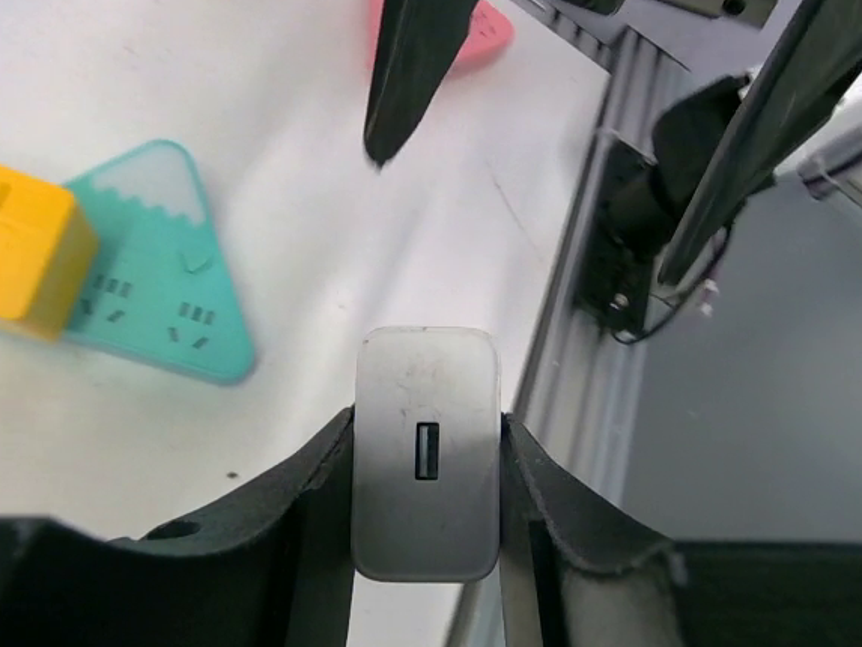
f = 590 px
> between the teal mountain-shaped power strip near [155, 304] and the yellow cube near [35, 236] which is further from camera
Probably the teal mountain-shaped power strip.
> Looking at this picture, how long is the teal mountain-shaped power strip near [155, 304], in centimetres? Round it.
My estimate is 11 centimetres.
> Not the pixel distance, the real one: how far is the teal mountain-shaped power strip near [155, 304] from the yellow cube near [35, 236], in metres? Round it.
My estimate is 0.07 metres.
